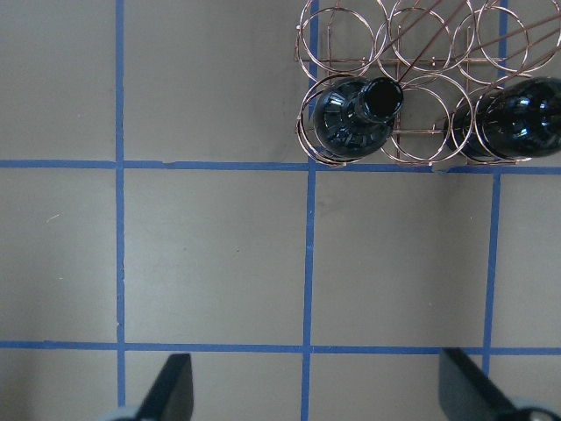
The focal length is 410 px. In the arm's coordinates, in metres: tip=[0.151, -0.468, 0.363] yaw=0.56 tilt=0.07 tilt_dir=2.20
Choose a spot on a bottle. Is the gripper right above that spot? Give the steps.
Bottle: pixel (355, 111)
Spot straight below the gripper: (294, 250)
Error right in the picture ~ 0.041 m
Error up in the picture ~ 0.127 m
Picture right, in the arm's axes = (cos(yaw), sin(yaw)) = (cos(0.56), sin(0.56)) = (0.847, 0.531)
Picture up, in the arm's axes = (-sin(yaw), cos(yaw)) = (-0.531, 0.847)
Move = error right * picture right + error up * picture up = 0.041 * (0.847, 0.531) + 0.127 * (-0.531, 0.847) = (-0.033, 0.129) m
New position = tip + move = (0.151, -0.468) + (-0.033, 0.129) = (0.118, -0.339) m
Length of the move = sqrt((-0.033)**2 + 0.129**2) = 0.133 m
Lined up (within 0.02 m)? 0.133 >= 0.02, so no
